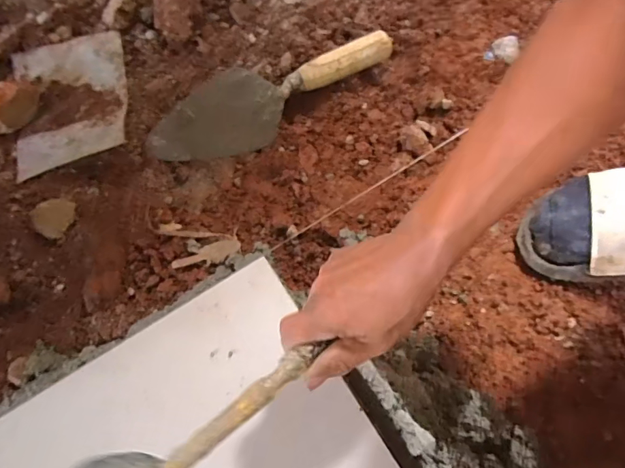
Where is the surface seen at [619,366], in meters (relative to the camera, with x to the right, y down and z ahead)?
(0.301, 0.130, 0.451)

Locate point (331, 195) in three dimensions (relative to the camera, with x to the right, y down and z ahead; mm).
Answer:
(22, -43, 511)

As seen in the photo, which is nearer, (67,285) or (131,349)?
(131,349)

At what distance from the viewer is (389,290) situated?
1.016 ft

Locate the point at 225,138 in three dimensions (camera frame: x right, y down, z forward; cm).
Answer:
(-10.0, -11.0, 52.6)

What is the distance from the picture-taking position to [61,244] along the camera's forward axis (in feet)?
1.61

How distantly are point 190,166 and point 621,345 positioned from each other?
19.45 inches

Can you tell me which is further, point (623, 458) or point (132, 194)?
point (132, 194)

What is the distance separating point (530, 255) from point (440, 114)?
19.7 cm

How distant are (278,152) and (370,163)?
0.350 ft

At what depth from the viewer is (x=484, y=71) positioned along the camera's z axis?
575 mm

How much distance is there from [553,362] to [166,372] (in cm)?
36.9

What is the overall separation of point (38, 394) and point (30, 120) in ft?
1.07

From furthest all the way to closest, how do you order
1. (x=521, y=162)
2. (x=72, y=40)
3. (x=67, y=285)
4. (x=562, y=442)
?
(x=72, y=40) > (x=67, y=285) > (x=562, y=442) > (x=521, y=162)

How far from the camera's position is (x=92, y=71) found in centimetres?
57.7

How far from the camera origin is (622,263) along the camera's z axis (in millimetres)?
453

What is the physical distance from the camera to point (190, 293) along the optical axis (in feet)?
1.50

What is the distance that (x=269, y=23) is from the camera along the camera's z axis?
0.60 metres

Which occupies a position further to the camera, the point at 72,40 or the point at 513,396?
the point at 72,40

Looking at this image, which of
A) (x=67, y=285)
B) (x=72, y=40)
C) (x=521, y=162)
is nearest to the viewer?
(x=521, y=162)

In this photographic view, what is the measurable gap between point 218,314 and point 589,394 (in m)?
0.36

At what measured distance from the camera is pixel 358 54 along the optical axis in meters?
0.53

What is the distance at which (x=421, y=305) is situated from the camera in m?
0.31
